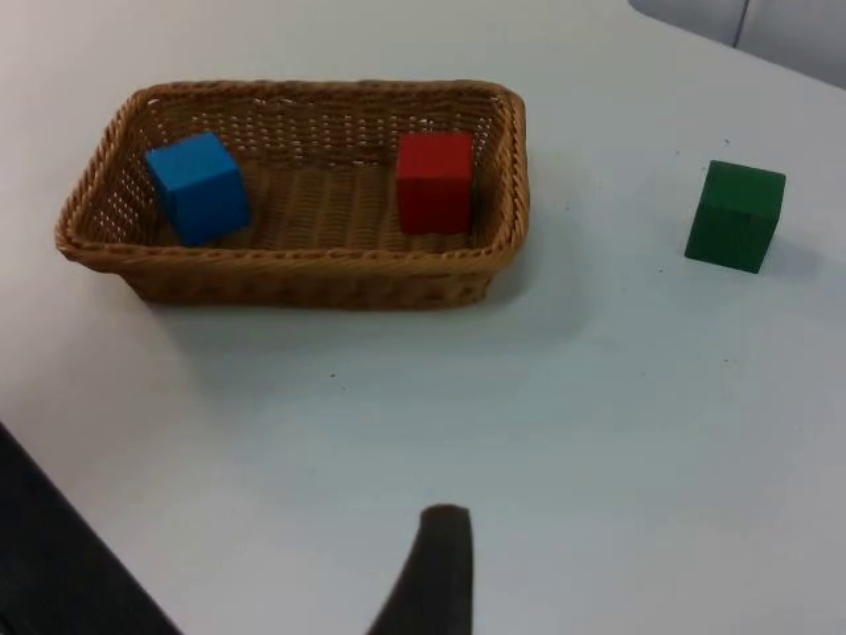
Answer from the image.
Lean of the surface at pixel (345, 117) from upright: 18°
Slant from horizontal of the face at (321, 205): 1°
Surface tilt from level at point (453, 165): 1°
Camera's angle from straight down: 43°
